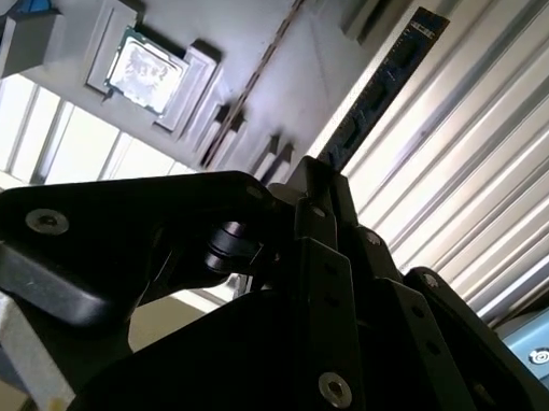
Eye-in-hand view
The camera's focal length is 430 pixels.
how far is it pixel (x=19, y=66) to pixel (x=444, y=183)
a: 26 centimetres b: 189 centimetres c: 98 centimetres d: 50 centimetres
a
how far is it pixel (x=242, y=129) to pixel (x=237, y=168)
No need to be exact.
3 centimetres.
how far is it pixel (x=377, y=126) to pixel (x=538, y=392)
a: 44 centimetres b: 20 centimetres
b
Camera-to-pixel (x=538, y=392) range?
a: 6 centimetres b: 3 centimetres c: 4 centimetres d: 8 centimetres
d
